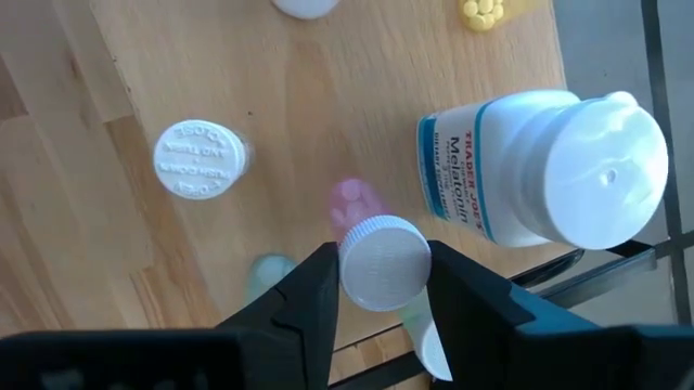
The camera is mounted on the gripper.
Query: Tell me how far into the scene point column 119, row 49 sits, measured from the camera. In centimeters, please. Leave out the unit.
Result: 13.3
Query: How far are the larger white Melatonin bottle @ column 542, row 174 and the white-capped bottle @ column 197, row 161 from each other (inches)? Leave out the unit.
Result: 3.2
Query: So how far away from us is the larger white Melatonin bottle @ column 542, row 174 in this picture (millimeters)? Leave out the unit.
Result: 85
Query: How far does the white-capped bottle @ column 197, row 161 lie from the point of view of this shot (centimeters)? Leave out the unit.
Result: 7.8
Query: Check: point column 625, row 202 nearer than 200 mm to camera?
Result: Yep.
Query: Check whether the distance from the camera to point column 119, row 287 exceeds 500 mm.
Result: Nope.
